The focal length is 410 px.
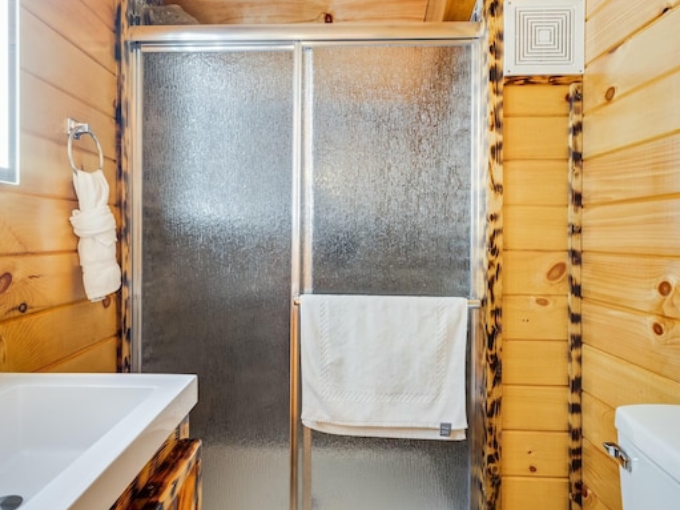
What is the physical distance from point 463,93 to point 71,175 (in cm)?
120

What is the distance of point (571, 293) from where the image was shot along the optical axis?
1.28m

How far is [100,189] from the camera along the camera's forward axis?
42.2 inches

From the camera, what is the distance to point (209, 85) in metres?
1.31

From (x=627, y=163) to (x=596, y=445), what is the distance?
2.57ft

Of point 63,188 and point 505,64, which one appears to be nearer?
point 63,188

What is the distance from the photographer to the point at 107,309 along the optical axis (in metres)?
1.26

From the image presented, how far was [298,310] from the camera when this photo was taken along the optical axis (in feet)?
4.33

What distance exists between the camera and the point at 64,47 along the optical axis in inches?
39.9

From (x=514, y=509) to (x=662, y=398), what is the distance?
2.01ft

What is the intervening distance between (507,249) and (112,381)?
1125 mm

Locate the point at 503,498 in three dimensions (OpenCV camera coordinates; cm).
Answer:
(50, 75, 134)

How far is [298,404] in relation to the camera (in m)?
1.34

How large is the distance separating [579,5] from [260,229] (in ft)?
3.87

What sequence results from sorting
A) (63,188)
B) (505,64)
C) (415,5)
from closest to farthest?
(63,188) < (505,64) < (415,5)

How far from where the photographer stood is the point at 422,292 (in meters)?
1.34

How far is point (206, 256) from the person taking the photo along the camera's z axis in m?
1.33

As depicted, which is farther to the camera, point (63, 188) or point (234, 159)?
point (234, 159)

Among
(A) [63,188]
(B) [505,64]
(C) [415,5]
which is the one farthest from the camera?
(C) [415,5]

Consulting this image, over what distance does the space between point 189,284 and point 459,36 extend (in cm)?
118

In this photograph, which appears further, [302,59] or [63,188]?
[302,59]

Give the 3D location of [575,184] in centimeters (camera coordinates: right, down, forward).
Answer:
(70, -21, 126)

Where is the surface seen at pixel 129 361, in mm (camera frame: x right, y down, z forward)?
(-703, 353, 1340)
